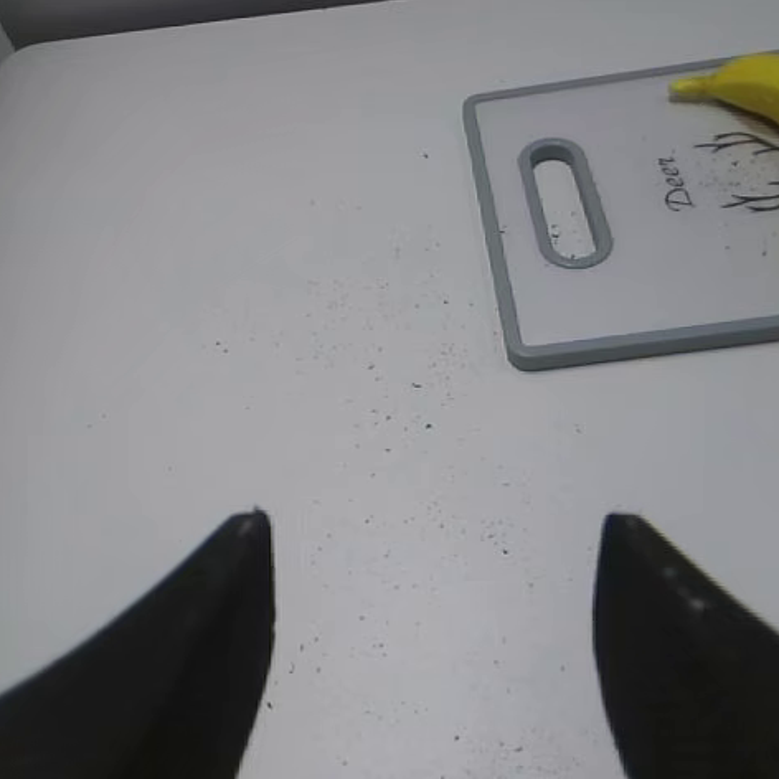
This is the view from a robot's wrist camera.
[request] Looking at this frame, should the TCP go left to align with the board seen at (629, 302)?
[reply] no
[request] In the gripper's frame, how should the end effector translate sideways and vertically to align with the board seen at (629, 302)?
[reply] right by 10.4 cm / down by 4.7 cm
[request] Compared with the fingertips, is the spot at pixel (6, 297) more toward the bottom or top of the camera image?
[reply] top
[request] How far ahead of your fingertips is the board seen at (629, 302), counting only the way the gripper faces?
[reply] 30.2 cm
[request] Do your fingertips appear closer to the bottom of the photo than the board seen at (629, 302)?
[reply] yes
